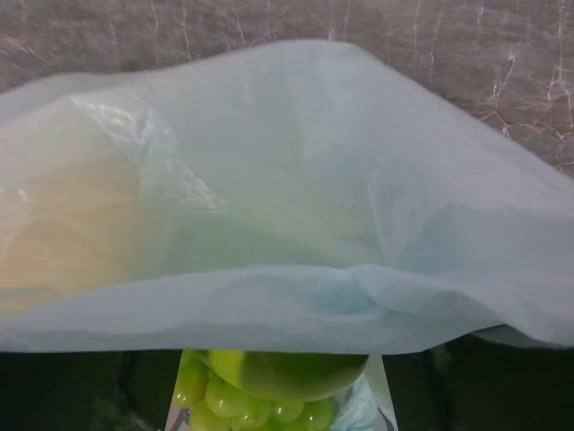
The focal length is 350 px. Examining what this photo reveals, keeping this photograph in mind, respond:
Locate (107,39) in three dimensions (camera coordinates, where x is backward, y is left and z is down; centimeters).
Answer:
(-15.6, 8.0, -8.0)

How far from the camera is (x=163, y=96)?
0.161 meters

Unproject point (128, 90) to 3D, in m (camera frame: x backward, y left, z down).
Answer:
(-0.160, 0.072, -0.058)

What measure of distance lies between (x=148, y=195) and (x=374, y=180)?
0.111 m

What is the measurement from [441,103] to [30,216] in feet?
0.679

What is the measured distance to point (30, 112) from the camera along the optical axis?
0.532ft

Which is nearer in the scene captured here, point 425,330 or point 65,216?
point 425,330

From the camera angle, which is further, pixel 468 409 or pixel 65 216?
pixel 65 216

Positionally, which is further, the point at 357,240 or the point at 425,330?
the point at 357,240

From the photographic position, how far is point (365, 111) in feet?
0.527

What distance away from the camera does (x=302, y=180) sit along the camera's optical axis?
16.9 centimetres

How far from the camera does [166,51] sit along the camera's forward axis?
0.513 ft

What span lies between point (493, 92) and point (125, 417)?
0.183m

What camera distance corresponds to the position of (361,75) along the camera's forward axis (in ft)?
0.513

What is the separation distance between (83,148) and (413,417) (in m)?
0.176

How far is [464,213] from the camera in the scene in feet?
0.521

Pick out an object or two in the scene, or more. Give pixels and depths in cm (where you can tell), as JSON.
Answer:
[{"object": "film", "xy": [54, 233]}, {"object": "green apple", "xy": [292, 371], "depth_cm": 10.0}]

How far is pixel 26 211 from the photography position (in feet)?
0.575
